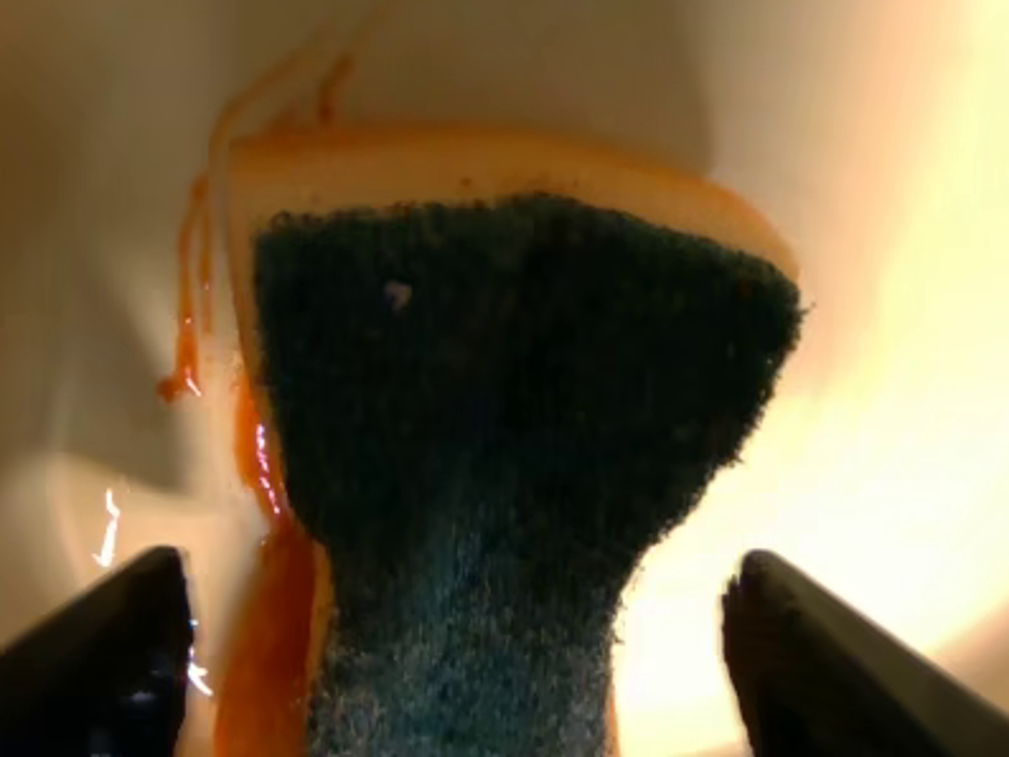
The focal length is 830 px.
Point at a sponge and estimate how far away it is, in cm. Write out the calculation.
Pixel: (522, 313)
Edge pixels: (273, 443), (740, 443)
Span in pixels = 740 - 273 = 467 px
Real span ≈ 4.2 cm
Distance from the camera = focal length × real span / span in pixels = 830 × 4.2 / 467 = 7.5 cm
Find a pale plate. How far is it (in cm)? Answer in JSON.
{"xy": [895, 31], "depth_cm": 9.7}
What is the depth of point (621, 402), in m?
0.073
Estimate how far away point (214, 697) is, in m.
0.116
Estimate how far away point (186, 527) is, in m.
0.108
